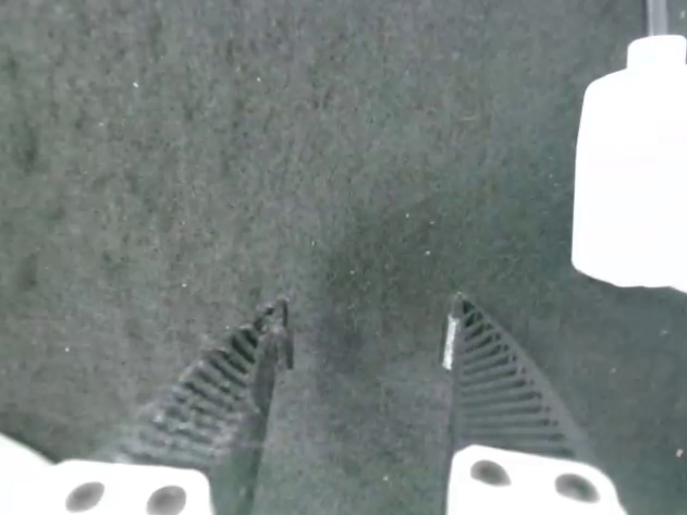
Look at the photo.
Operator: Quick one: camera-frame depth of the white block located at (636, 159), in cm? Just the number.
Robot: 11.1
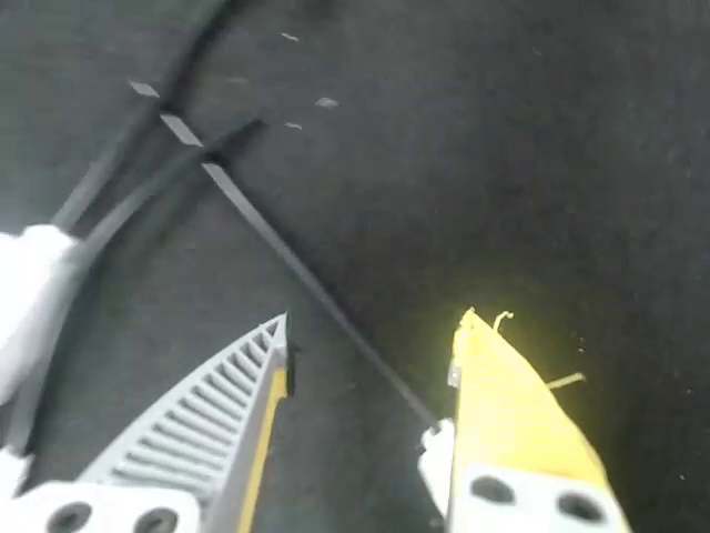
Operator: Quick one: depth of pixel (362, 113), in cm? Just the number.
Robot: 16.8
